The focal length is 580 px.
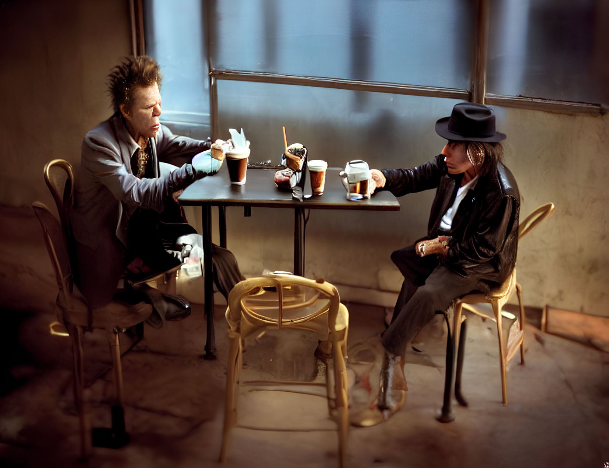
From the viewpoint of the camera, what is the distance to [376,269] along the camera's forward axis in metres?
3.50

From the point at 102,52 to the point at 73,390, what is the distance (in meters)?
1.74

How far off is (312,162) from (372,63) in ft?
2.68

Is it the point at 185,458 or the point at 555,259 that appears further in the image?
the point at 555,259

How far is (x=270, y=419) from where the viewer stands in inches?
106

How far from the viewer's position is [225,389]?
9.44 ft

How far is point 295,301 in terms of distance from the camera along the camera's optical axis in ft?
8.50

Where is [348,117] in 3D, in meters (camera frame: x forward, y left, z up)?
(3.21, -0.24, 0.64)

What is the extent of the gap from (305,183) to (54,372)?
161cm

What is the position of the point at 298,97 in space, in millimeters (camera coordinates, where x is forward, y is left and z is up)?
(3191, 33, 747)

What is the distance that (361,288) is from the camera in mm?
3523

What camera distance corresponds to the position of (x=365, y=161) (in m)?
3.28

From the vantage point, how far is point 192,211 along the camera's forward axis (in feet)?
11.4

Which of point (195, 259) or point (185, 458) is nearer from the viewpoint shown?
point (185, 458)

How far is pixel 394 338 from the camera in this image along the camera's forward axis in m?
2.68

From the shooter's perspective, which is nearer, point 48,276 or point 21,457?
point 21,457

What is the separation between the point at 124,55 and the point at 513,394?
2.62 m

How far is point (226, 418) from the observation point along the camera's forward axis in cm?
249

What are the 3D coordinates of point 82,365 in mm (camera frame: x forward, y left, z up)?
(2988, 1137, -673)

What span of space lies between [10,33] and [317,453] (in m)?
2.58

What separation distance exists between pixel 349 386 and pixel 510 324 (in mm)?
935
